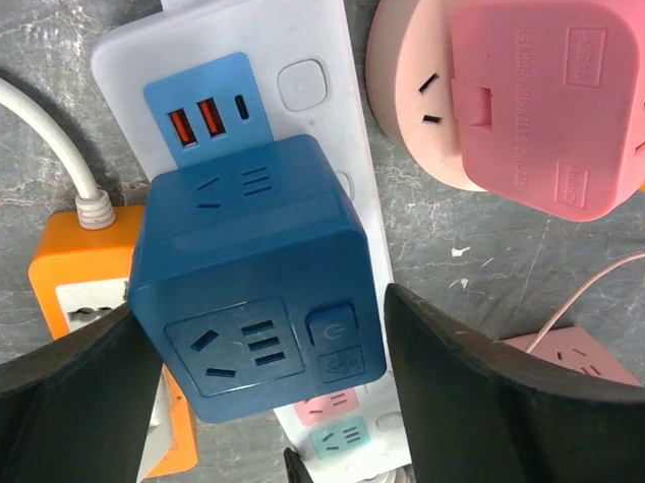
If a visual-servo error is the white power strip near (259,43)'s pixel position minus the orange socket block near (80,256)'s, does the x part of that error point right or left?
Right
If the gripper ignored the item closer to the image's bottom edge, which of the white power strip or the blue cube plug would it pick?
The white power strip
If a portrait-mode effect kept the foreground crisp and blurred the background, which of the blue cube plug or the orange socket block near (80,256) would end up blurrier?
The orange socket block
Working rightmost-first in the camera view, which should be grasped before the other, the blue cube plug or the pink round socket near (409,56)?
The pink round socket
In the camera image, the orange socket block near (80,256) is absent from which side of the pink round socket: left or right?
Right
